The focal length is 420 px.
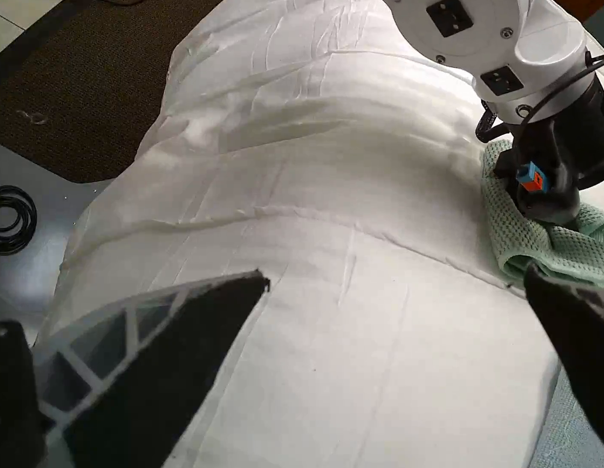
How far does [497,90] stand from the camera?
0.222 m

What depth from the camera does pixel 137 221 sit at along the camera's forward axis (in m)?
0.406

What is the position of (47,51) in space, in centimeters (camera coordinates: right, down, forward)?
(-66.7, -44.5, 103.3)

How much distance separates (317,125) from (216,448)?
0.239m

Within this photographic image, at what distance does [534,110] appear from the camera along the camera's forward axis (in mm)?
226

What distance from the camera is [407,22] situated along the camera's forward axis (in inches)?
8.19

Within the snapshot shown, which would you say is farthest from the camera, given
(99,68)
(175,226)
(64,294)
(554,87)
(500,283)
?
(99,68)

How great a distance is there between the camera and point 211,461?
213 millimetres

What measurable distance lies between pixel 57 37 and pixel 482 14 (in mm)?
1217

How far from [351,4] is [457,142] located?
22.7cm

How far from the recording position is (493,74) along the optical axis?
212mm

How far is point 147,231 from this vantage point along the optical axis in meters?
0.382

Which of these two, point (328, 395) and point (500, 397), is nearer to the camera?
point (328, 395)

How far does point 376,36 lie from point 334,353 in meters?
0.322

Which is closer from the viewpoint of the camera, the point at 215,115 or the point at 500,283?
the point at 500,283

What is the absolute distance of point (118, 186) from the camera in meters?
0.506

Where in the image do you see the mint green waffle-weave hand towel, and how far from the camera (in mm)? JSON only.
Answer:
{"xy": [569, 254], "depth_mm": 304}

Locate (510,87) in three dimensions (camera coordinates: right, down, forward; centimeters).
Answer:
(12.0, -8.4, 21.7)
